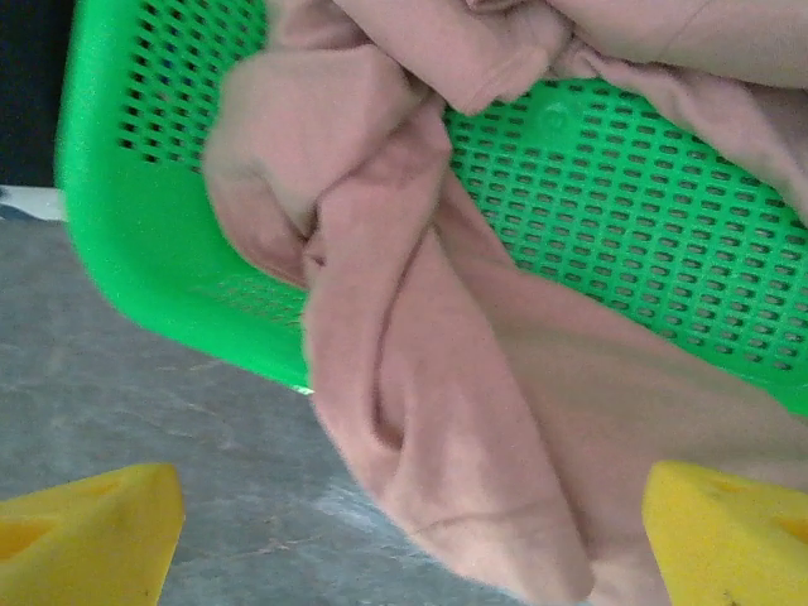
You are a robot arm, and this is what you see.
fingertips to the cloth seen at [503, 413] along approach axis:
0.041 m
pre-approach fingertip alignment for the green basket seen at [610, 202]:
Right 0.093 m; up 0.013 m
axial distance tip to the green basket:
0.156 m
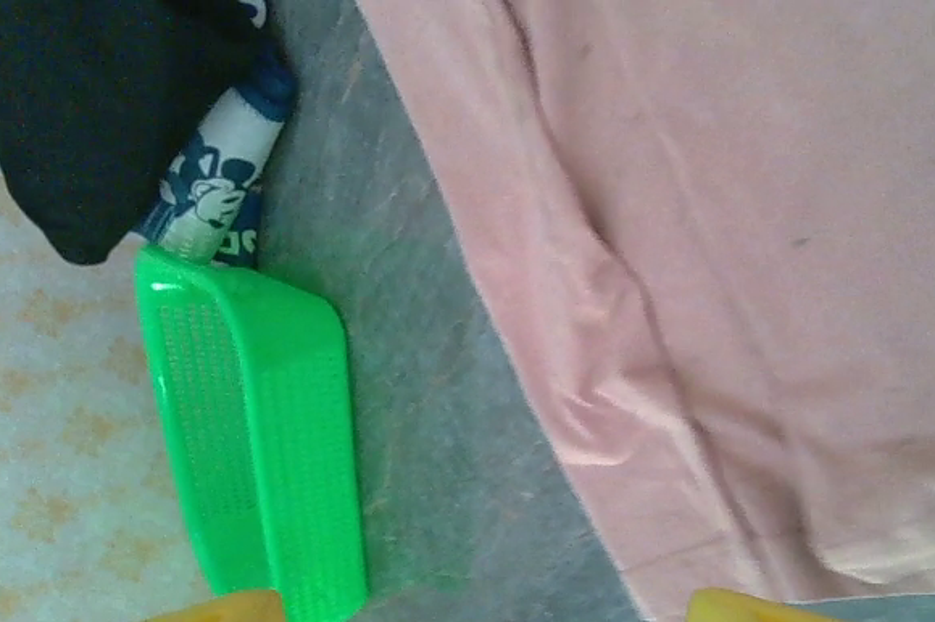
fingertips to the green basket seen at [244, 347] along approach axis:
0.311 m
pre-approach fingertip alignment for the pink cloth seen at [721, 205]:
Right 0.094 m; up 0.027 m
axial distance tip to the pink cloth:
0.184 m
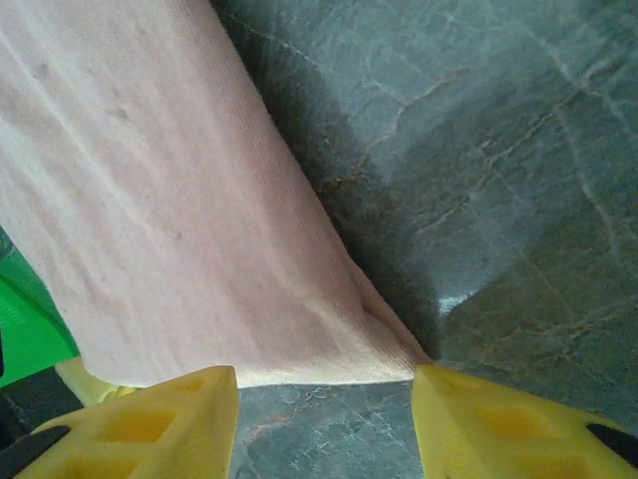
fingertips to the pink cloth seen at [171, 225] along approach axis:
0.040 m
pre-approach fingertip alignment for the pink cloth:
Left 0.047 m; up 0.023 m
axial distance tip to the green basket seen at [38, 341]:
0.221 m
